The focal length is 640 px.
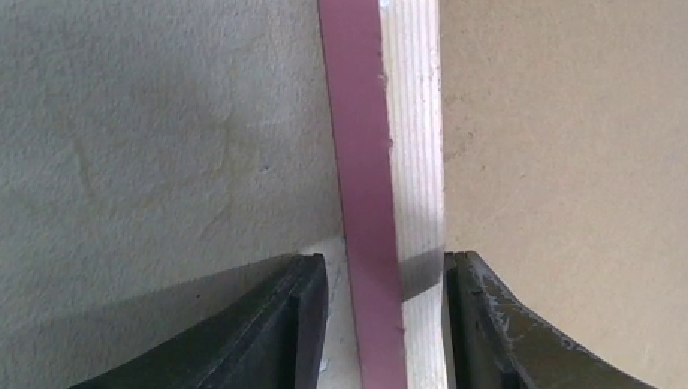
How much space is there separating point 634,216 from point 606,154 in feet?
0.15

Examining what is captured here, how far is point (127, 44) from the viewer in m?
0.11

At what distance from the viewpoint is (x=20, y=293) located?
11.7 centimetres

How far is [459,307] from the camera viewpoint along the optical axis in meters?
0.13

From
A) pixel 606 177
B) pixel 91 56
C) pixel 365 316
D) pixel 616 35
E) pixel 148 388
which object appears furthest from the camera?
pixel 606 177

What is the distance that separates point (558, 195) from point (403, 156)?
96 millimetres

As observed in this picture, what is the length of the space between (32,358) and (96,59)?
0.06 metres

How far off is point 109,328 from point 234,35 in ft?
0.20

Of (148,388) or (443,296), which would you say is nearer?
(148,388)

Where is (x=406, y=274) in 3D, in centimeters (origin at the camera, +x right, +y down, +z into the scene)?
(1.5, 1.9, 15.4)

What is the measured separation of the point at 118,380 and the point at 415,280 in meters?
0.09

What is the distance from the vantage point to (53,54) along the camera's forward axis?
106 mm

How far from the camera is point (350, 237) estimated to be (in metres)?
0.16

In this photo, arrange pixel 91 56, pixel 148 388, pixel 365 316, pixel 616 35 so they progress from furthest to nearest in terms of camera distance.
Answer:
pixel 616 35
pixel 365 316
pixel 91 56
pixel 148 388

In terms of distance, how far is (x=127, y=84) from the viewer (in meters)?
0.11

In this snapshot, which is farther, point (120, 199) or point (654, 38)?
point (654, 38)

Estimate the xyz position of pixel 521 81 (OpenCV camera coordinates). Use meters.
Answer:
(0.051, -0.033, 0.180)

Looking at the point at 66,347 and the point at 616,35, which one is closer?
the point at 66,347

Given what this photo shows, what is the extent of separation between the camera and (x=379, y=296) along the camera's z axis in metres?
0.16

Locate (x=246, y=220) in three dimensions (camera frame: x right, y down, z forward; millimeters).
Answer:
(-20, 5, 139)

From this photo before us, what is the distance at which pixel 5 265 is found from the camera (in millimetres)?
114

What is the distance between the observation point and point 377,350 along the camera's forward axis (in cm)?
17.3
